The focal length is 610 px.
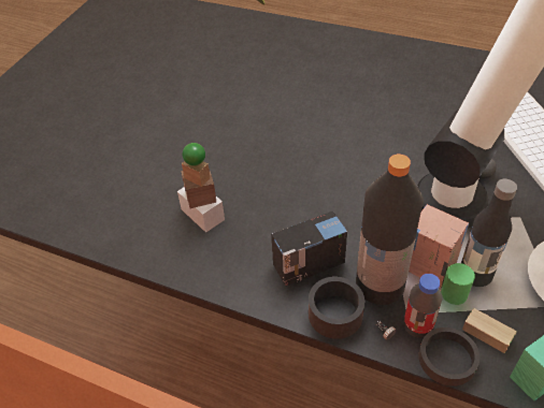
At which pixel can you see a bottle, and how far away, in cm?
(388, 233), 93.8 cm

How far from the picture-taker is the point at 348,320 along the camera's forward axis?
3.321 ft

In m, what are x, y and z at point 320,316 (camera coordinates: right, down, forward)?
(0.081, 0.187, 1.019)

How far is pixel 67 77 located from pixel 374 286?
1.01 meters

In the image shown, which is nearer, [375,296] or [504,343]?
[504,343]

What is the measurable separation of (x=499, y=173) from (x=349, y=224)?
0.35 meters

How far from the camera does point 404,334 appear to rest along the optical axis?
1.05 m

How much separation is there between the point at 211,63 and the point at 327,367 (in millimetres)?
983

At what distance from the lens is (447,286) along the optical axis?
1058 millimetres

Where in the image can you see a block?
(196, 173)

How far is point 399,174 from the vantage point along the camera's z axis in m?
0.88

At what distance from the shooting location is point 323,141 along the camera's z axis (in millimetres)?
1377

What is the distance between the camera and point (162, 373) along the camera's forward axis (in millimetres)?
1896

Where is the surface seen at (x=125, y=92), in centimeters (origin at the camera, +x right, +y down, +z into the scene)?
(-37.4, -28.4, 152.9)

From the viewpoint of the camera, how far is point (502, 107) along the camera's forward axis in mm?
978

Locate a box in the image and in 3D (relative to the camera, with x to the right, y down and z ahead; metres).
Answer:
[437,243], at (0.276, 0.066, 1.031)

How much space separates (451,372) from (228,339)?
3.518 feet

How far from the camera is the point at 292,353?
1.93 meters
